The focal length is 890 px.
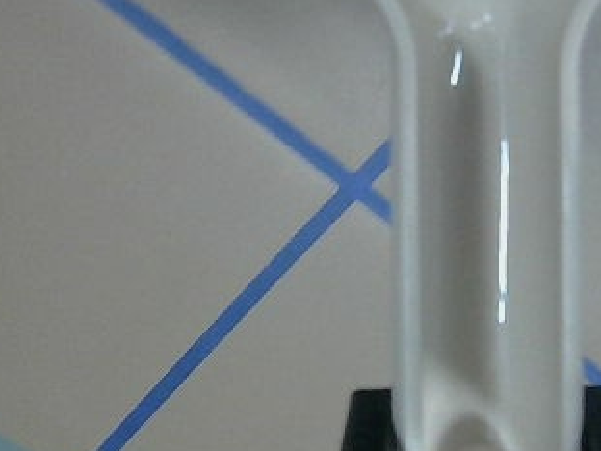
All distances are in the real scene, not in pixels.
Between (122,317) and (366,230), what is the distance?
0.126m

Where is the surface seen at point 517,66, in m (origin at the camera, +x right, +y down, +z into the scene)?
(0.039, -0.029, 0.158)

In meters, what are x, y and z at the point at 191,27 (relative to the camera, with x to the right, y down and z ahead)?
(-0.044, -0.082, 0.382)

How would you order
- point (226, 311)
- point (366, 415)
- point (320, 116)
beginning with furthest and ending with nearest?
point (226, 311), point (320, 116), point (366, 415)

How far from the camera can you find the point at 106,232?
0.425 meters

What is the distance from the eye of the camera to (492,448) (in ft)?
0.506

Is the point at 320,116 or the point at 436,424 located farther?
the point at 320,116

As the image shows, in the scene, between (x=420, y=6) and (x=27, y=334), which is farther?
(x=27, y=334)

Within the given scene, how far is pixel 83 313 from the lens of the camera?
0.443 metres

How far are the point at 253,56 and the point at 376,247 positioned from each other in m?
0.104

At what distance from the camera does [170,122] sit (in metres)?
0.400

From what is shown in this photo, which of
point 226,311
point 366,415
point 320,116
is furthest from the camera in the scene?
point 226,311

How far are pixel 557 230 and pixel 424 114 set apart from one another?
0.031 metres

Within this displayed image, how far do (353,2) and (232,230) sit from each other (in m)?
0.118

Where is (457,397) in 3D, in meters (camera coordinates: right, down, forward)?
(0.028, 0.031, 0.156)

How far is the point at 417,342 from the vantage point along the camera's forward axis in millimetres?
148

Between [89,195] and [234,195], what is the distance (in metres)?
0.065

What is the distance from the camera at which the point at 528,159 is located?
0.157 meters

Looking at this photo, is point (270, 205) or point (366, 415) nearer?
point (366, 415)

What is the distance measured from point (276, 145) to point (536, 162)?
0.824 ft

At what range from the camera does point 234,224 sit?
1.370ft

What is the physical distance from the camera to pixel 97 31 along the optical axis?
15.24 inches

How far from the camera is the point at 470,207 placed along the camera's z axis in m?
0.159
